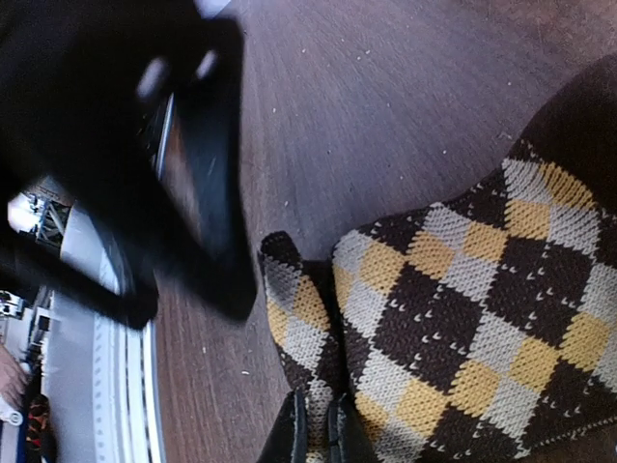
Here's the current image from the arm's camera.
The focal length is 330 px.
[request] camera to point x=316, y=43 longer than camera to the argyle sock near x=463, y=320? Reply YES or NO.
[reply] YES
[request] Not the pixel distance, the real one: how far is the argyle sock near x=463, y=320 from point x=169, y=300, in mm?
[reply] 171
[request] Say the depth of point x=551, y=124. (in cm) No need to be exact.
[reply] 7
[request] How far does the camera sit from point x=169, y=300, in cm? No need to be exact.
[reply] 19
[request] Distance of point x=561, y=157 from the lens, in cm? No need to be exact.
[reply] 7
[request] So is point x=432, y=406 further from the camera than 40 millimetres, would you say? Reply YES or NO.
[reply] YES
